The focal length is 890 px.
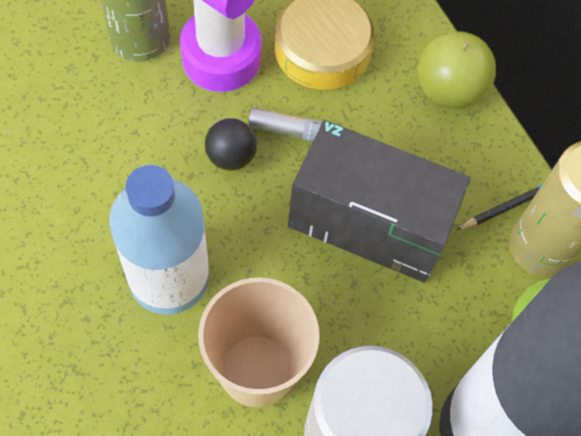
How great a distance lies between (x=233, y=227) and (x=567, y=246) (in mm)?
258

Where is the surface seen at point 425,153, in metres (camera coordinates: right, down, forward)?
(0.114, -0.055, 0.757)

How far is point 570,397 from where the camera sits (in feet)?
1.42

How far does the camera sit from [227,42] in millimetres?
730

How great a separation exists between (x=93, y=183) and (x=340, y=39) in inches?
9.43

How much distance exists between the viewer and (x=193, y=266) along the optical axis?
62.5cm

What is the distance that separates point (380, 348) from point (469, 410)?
0.07 meters

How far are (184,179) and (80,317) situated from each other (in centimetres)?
14.0

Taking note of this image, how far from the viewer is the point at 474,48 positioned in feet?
2.40

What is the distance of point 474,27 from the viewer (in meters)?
1.51

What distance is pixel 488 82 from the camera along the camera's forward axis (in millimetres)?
739

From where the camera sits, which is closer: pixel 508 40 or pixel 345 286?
pixel 345 286

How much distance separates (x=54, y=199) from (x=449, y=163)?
0.33 meters

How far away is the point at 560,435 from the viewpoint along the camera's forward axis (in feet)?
1.56

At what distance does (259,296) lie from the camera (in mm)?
623

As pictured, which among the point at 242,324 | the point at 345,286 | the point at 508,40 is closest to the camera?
the point at 242,324

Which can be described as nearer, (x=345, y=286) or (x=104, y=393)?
(x=104, y=393)

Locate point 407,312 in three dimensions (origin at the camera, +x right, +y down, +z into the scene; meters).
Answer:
(0.091, 0.074, 0.697)

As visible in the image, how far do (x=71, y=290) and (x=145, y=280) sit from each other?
0.10 metres

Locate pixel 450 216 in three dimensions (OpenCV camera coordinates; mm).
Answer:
(115, -1, 646)

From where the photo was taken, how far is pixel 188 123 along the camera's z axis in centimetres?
75.8

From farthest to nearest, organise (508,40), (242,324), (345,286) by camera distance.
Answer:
(508,40), (345,286), (242,324)
